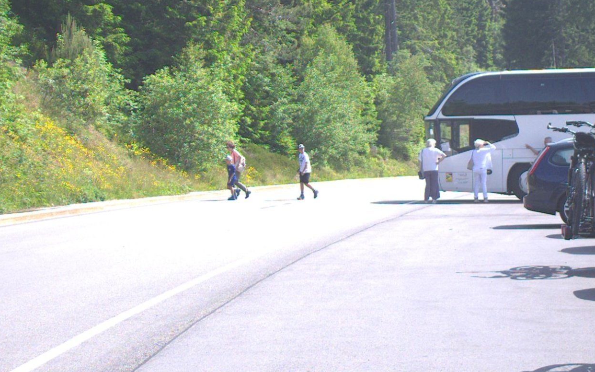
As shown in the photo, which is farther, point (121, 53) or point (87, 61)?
point (121, 53)

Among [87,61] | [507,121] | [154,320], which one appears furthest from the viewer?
[87,61]

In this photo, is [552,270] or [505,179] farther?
[505,179]

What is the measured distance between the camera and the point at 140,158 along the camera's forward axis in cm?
5449

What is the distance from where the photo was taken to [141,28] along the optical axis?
228 feet

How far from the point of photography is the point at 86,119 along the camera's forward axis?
55.8 m

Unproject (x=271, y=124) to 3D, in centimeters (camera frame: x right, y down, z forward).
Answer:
(-124, -293, 7896)

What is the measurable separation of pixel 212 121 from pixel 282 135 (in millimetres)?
17698

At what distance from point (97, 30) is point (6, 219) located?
1344 inches

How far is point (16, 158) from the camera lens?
4432cm

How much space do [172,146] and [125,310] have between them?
161ft

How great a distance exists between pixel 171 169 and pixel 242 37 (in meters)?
14.3

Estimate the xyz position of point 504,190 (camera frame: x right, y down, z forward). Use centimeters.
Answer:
(541, 11, 4292)

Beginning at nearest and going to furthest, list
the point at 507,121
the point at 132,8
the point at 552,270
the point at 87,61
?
the point at 552,270
the point at 507,121
the point at 87,61
the point at 132,8

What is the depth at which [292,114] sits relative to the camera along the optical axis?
7956cm

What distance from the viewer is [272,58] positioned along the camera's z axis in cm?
7780

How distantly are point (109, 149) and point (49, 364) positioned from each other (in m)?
43.6

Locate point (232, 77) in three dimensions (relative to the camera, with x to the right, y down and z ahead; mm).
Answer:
(-2556, -4245, 64546)

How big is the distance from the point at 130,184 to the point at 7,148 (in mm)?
5989

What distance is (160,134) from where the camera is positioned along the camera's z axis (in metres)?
62.3

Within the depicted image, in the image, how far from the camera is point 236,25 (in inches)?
2752

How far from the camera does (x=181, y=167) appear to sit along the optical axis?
59.6 meters

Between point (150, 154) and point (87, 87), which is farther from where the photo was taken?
point (150, 154)
